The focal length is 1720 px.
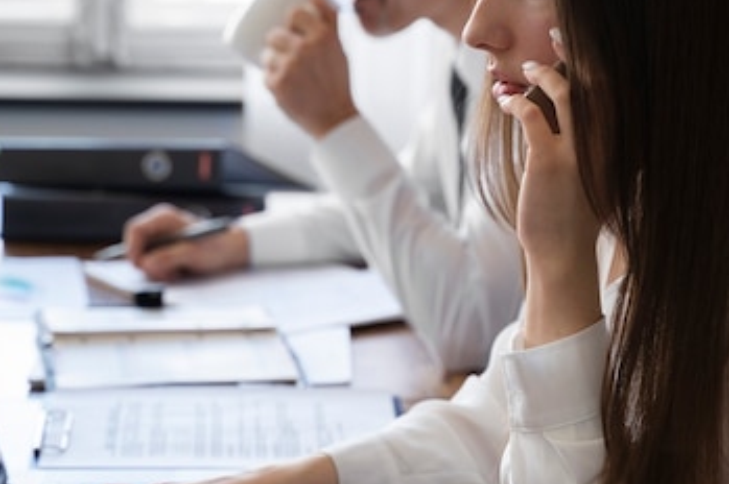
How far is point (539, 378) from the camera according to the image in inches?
46.4

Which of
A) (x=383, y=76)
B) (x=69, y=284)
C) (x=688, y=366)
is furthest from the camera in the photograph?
(x=383, y=76)

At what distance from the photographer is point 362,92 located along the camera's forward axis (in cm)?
337

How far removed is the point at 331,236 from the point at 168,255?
23 centimetres

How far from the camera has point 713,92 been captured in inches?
45.3

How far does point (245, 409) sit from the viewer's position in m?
1.65

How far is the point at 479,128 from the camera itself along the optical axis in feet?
4.89

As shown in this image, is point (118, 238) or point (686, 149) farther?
point (118, 238)

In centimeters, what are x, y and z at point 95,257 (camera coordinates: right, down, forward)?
(-36, 2, 230)

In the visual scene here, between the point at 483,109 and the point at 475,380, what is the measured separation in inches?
9.9

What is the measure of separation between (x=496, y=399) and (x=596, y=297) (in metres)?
0.32

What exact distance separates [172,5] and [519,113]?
8.63 ft

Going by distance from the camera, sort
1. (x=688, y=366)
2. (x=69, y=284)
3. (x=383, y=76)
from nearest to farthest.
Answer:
(x=688, y=366), (x=69, y=284), (x=383, y=76)

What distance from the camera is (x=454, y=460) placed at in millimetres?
1429

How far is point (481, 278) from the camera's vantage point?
6.24 ft

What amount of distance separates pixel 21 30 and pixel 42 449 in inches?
93.8

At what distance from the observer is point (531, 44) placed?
1.27m

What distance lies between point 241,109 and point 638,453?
102 inches

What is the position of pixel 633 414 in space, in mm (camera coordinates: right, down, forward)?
(180, 115, 1154)

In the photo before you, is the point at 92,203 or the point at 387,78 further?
the point at 387,78

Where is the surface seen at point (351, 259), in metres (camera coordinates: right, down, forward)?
(-0.02, 0.02, 2.29)

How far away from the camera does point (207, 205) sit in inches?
95.4

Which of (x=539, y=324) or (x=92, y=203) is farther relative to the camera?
(x=92, y=203)
